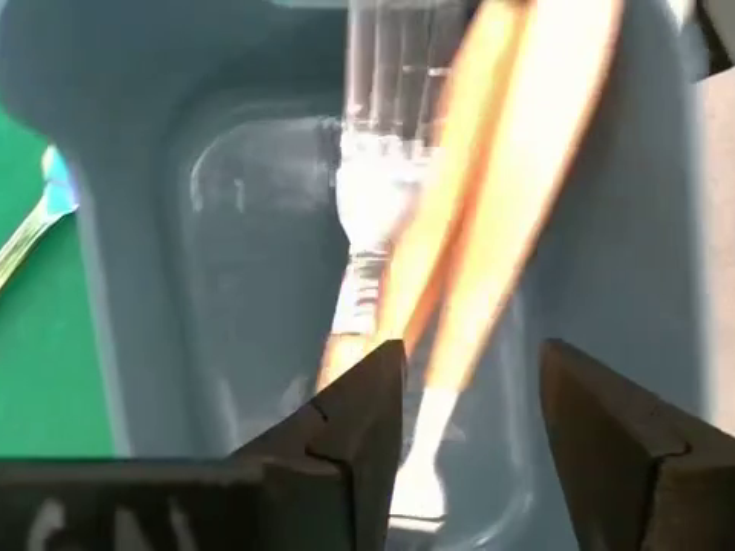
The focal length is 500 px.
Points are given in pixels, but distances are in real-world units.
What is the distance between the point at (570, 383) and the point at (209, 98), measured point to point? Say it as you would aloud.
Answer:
five inches
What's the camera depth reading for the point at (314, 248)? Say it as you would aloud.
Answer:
seven inches
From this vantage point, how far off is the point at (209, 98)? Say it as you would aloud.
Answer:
six inches
